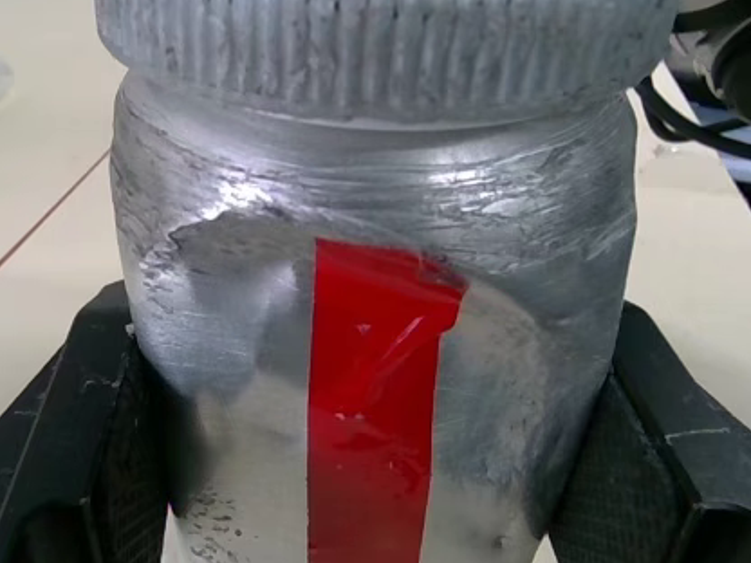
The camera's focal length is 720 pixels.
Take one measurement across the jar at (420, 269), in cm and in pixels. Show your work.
Real size ≈ 4.6 cm
Opposite edges: (125, 269), (625, 269)
Apparent size = 625 - 125 = 500 px
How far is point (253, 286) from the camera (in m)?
0.060
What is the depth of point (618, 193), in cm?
6.1
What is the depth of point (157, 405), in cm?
7.4
